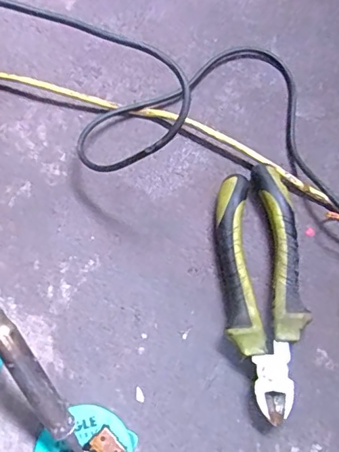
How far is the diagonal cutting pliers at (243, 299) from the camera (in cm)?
34.8
